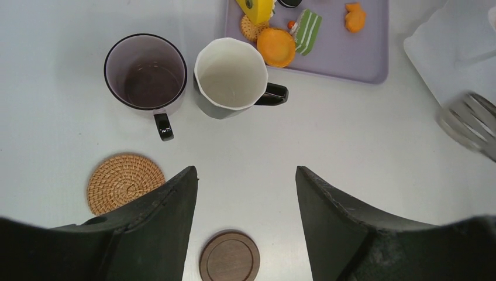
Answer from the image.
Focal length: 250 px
Which way, left or right, should a helper shove the mauve mug @ (145, 64), as seen by the camera, so the gap between it and the gripper grows? Left
Would tapping the mauve mug @ (145, 64) from the right move it closer to the middle of the image? No
Would the left arm have the shorter reach to the wicker coaster @ (128, 175), if arms stood at the photo's left and right edges? Yes
